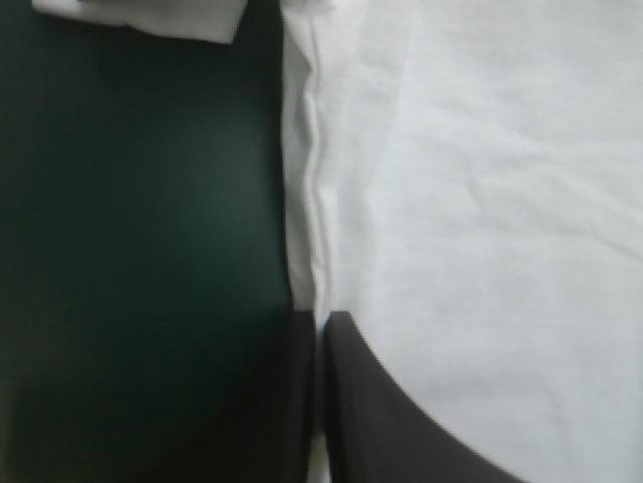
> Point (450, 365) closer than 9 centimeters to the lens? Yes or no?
No
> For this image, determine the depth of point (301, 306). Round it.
13 centimeters
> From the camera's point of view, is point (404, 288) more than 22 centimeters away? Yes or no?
No
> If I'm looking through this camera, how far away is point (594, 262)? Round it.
14 centimeters
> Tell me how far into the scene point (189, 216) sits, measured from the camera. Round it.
12 centimeters
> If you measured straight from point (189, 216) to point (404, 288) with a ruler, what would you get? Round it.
6 centimeters
